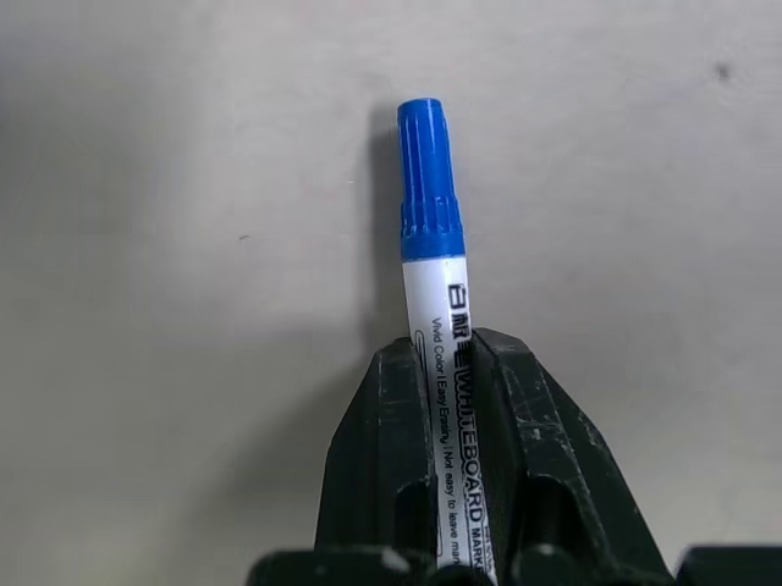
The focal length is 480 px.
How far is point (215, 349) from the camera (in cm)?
10.3
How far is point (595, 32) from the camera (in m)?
0.10
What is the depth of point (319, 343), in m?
0.10
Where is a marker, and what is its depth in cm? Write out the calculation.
Pixel: (433, 232)
Edges: (415, 345), (469, 339)
Span in the image = √((469 − 415)² + (345 − 339)²) = 54 px
True span ≈ 1.1 cm
Depth = focal length × true span / span in the image = 480 × 1.1 / 54 = 9.8 cm
